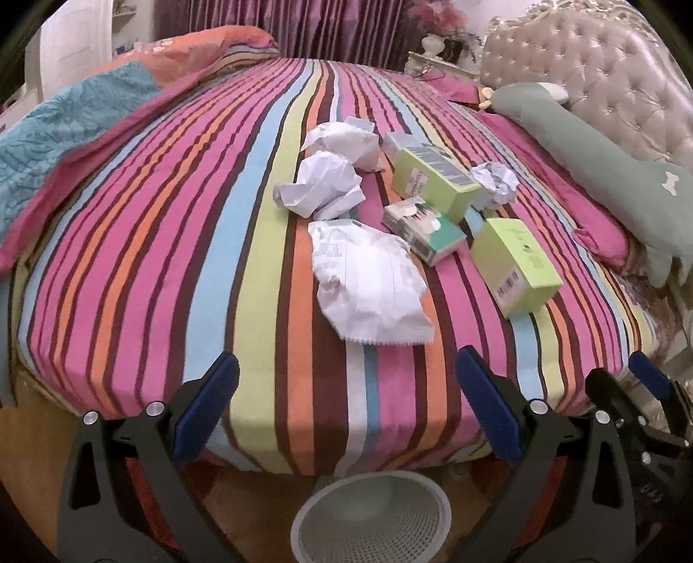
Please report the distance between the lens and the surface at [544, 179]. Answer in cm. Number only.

48.3

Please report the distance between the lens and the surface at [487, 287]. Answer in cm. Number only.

23.6

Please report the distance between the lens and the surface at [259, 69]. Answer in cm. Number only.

74.5

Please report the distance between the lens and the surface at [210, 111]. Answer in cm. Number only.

40.9

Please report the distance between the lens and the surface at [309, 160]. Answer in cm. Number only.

22.1

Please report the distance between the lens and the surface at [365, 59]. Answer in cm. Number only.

198.8

